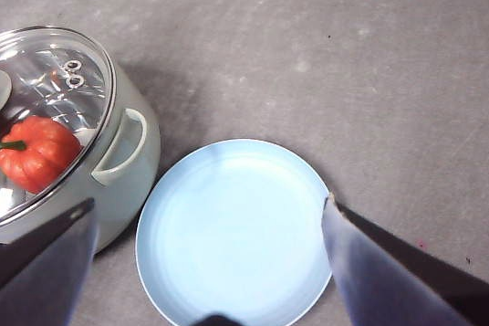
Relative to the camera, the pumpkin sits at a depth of 40.9 centimeters.
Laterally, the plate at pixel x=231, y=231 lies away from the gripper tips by 2.2 centimeters right.
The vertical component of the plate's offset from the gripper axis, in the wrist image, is 17.7 centimeters down.
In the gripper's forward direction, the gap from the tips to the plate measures 23.8 centimeters.
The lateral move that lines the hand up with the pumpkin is 17.1 centimeters left.
